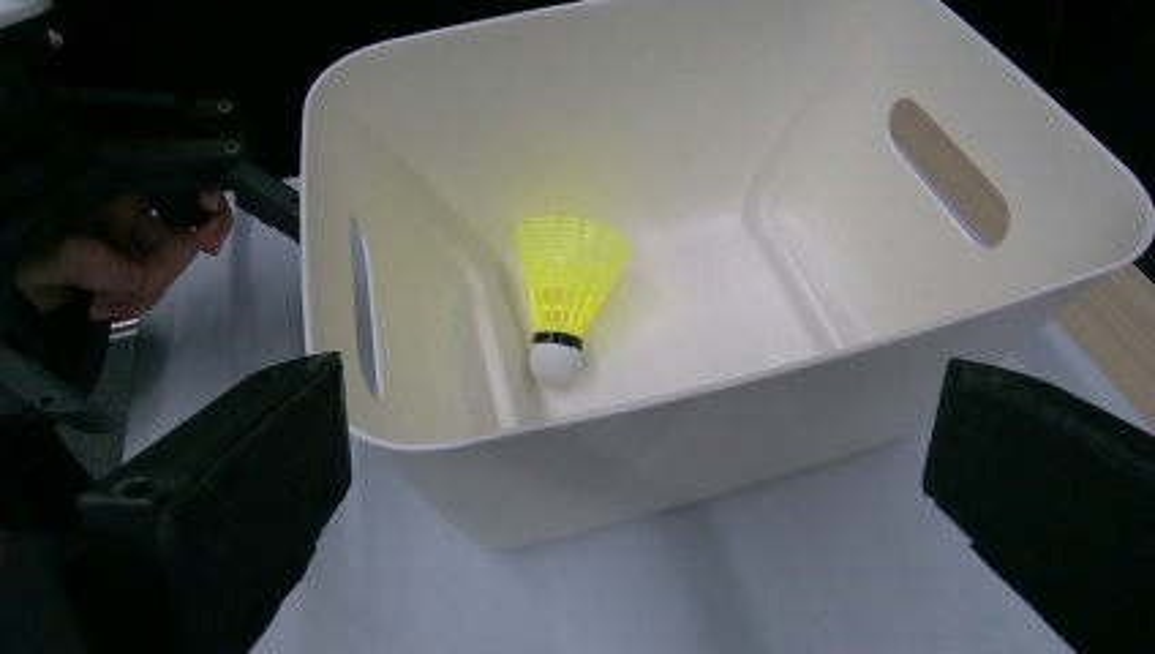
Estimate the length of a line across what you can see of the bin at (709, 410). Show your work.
Actual span ≈ 26.2 cm
Opposite edges: (306, 329), (1096, 143)
Span in pixels = √((1096 − 306)² + (329 − 143)²) = 812 px
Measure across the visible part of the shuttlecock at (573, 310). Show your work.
Actual span ≈ 8.5 cm
Opposite edges: (573, 219), (573, 377)
Span in pixels = 377 − 219 = 158 px
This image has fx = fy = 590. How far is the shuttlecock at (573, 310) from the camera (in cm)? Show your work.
Distance from the camera = focal length × actual span / span in pixels = 590 × 8.5 / 158 = 31.7 cm
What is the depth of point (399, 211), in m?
0.289
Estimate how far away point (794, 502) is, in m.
0.281
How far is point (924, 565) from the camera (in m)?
0.264
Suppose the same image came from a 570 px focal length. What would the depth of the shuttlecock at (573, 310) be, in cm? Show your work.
Distance from the camera = focal length × actual span / span in pixels = 570 × 8.5 / 158 = 30.7 cm
